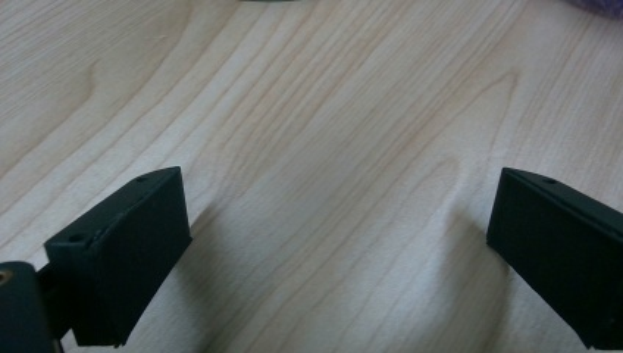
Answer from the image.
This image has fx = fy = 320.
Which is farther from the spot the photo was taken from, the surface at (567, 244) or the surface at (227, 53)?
The surface at (227, 53)
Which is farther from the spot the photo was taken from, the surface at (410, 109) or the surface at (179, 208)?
The surface at (410, 109)
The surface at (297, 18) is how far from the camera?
134 mm
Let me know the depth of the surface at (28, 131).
112 mm
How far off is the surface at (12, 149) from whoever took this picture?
110 mm
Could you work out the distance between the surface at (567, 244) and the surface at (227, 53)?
123 mm
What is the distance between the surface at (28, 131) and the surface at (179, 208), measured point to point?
78 mm
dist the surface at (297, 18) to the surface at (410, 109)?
63 mm
